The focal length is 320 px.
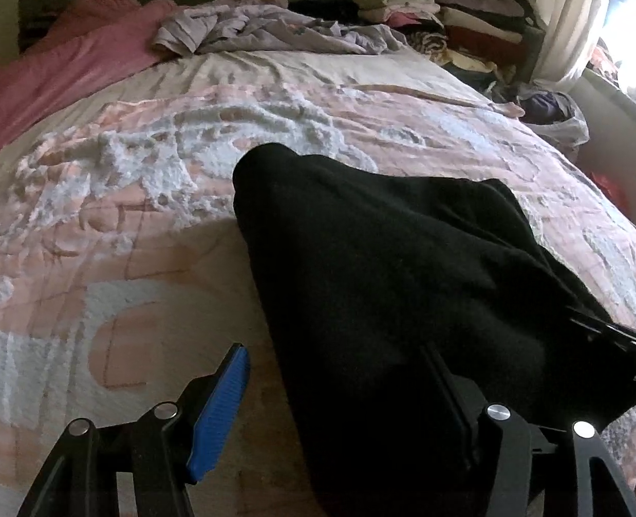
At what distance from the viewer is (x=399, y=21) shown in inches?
45.67

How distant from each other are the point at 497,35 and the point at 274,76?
1.466m

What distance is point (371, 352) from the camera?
0.115 meters

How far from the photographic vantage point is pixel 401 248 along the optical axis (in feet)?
0.493

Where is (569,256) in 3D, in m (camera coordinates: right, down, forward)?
(0.248, -0.005, 0.241)

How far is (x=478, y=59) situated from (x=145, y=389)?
1.835 m

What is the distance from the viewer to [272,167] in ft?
0.636

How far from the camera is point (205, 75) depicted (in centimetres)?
51.2

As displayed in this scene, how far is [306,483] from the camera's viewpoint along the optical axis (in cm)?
11.9

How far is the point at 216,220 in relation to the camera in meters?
0.229

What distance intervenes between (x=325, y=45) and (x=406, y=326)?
2.620 feet

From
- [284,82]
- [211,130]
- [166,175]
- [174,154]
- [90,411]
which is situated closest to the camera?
[90,411]

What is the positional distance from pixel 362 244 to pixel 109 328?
0.520ft

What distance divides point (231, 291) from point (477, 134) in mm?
434

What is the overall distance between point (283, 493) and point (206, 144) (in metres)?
0.310

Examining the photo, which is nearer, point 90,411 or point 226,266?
point 90,411

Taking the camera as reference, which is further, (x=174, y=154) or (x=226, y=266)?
(x=174, y=154)

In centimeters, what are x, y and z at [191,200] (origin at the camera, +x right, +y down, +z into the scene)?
(-10.3, -4.8, 24.0)

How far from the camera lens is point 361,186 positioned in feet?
0.629

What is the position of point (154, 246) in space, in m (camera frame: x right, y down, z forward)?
(-0.117, -0.009, 0.206)

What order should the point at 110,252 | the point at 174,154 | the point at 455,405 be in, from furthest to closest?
the point at 174,154 > the point at 110,252 > the point at 455,405

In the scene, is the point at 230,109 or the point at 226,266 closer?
the point at 226,266

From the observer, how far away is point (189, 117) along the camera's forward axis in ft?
1.134
